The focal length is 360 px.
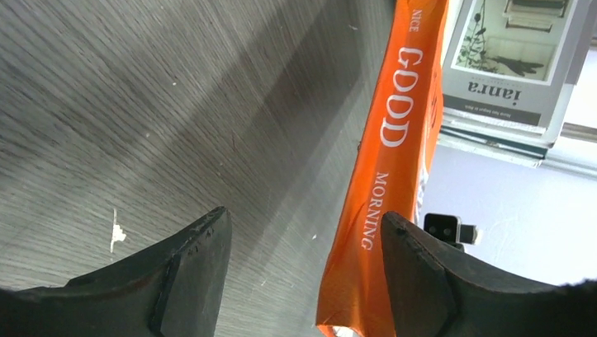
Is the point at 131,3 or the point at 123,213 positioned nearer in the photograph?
the point at 131,3

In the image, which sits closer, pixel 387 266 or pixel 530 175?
pixel 387 266

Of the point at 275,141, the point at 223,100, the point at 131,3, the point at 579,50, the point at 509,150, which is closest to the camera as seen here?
the point at 131,3

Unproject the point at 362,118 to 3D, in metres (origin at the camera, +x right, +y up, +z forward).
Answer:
(0.085, 0.066, 0.468)

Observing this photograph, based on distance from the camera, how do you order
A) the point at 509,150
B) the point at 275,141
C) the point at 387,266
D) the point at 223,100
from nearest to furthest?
the point at 387,266 → the point at 223,100 → the point at 275,141 → the point at 509,150

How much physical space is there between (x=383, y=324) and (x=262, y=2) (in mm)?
201

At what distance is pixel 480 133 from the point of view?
21.74 inches

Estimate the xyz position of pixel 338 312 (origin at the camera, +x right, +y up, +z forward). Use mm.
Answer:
(17, -61, 149)

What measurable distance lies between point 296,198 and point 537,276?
73.9 centimetres

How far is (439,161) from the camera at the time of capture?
39.51 inches

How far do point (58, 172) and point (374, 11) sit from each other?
0.361 m

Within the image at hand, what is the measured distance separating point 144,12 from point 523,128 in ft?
1.584

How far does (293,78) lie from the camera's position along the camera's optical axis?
29.0 centimetres

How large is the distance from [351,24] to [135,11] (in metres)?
0.245

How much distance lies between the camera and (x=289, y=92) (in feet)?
0.955

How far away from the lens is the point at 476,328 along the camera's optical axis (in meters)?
0.062

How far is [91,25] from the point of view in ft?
0.476

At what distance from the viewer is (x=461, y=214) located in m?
0.913

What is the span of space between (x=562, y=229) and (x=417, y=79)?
859 mm

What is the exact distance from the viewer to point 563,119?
1.559ft

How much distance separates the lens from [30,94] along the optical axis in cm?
13.4

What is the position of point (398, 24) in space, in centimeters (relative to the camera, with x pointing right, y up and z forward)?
(6.8, 9.8, 23.9)
